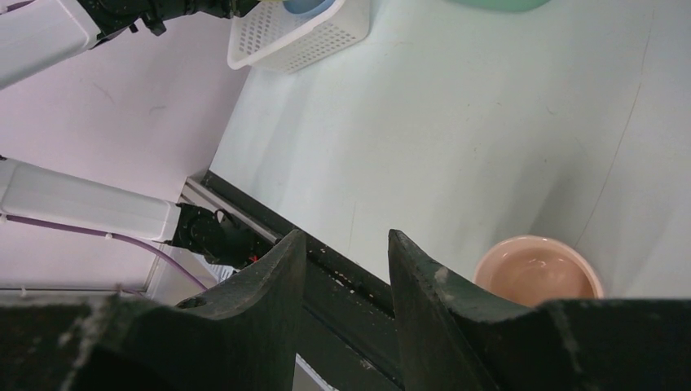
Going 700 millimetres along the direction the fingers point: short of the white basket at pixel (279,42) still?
no
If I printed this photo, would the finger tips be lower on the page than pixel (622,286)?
no
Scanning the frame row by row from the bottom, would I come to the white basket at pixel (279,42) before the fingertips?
no
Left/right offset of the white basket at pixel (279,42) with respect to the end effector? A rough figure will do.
left by 10 centimetres
